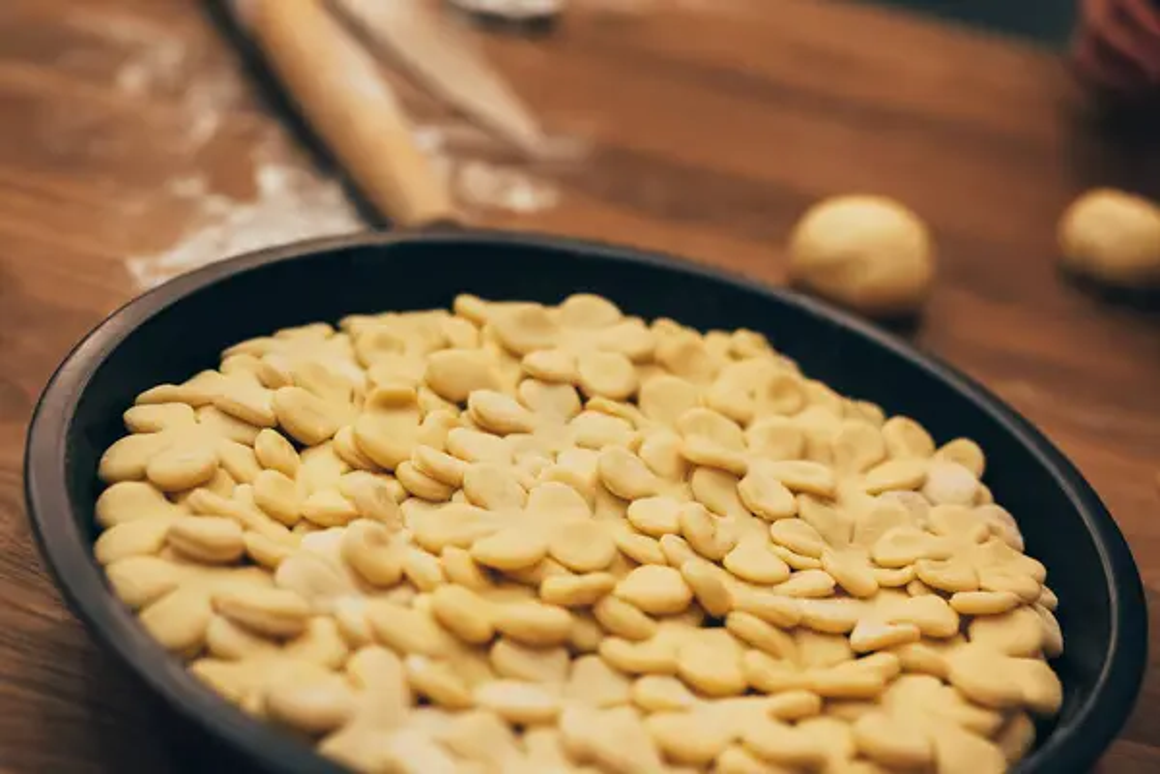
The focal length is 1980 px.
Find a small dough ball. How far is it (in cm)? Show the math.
Location: (863, 254)
Edge pixels: (791, 235), (932, 275)
Apparent span = sqrt((932 - 791)**2 + (275 - 235)**2) = 147 px
Actual span ~ 4.3 cm
Distance from the camera = focal length * actual span / apparent span = 1980 * 4.3 / 147 = 57.9 cm
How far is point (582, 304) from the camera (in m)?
0.480
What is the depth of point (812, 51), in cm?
75.9
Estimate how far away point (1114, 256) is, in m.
0.621
